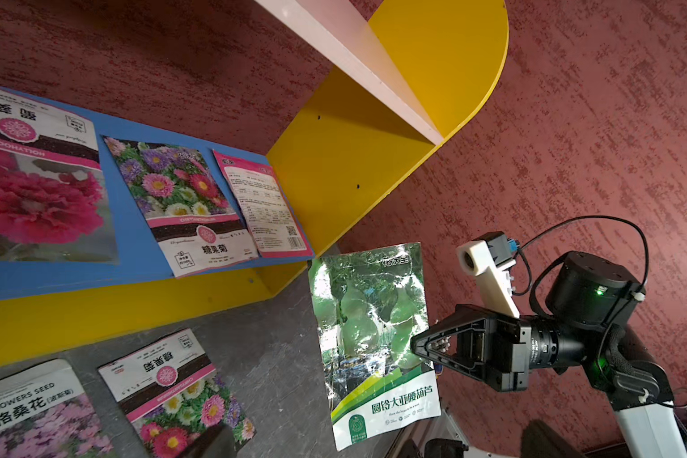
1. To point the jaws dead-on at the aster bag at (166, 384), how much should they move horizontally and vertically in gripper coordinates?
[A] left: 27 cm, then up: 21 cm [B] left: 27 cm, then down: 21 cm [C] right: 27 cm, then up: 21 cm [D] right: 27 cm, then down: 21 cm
[B] left: 27 cm, then down: 21 cm
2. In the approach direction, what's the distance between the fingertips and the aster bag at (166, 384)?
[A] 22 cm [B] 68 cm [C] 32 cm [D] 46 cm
[A] 22 cm
